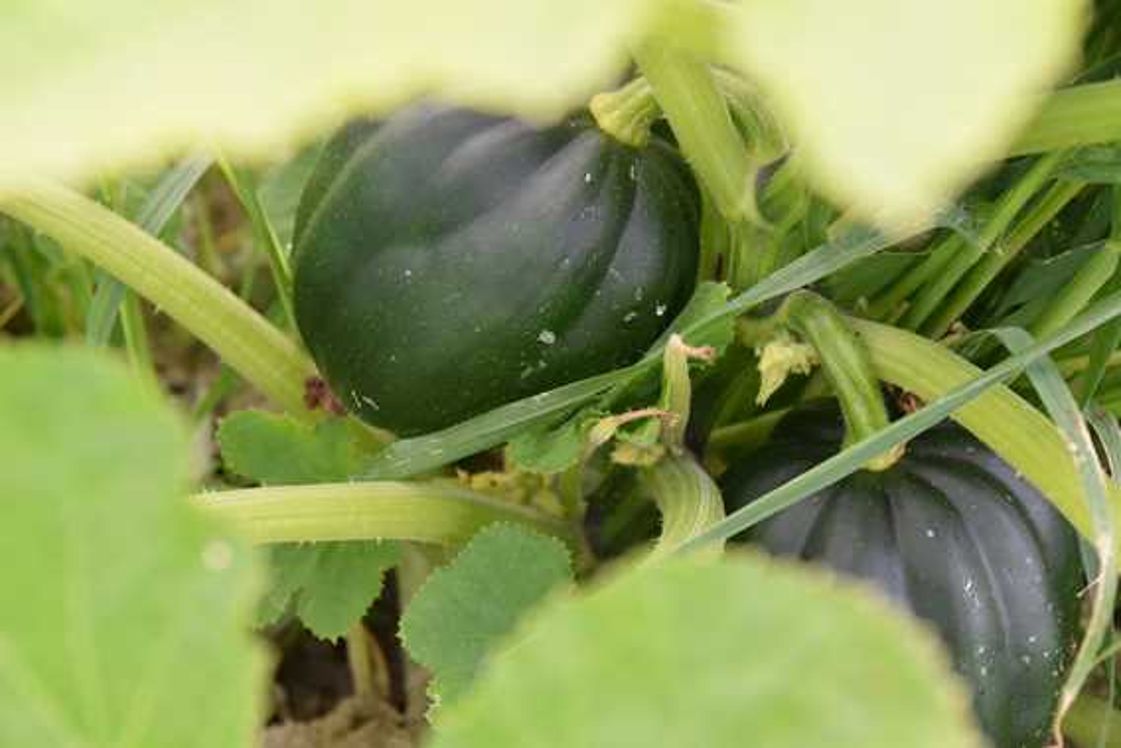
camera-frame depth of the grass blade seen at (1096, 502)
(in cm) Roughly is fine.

70 centimetres.

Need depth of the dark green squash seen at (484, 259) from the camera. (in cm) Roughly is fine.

Close to 82 centimetres.

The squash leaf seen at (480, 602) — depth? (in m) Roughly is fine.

The squash leaf seen at (480, 602) sits about 0.79 metres away.

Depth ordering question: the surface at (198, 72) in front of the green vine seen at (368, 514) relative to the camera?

yes

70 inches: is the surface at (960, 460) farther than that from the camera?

no

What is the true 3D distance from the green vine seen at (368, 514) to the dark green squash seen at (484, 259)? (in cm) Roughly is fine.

I get 9 centimetres.

